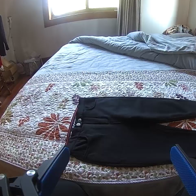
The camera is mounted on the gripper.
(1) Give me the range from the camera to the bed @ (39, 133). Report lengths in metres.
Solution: 0.523 m
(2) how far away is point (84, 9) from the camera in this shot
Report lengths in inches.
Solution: 77.0 in
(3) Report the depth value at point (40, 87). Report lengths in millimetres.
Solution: 869 mm
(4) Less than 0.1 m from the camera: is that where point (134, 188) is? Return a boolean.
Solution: False
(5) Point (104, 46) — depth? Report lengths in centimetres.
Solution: 152.7 cm
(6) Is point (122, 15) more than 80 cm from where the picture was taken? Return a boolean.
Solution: True
